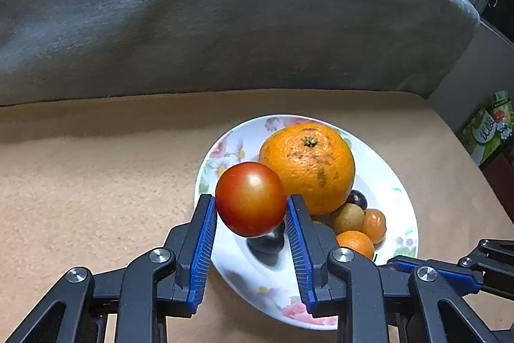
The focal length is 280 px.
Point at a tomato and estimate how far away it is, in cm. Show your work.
Pixel: (250, 199)
Edges: (236, 165), (265, 234)
Apparent size = √((265 - 236)² + (234 - 165)²) = 75 px
Real size ≈ 3.2 cm
Distance from the camera = focal length · real size / apparent size = 280 · 3.2 / 75 = 11.9 cm
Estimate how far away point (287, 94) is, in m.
0.30
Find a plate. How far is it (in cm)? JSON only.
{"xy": [380, 187], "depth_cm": 23.0}
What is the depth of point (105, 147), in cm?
20.7
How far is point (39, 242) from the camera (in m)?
0.14
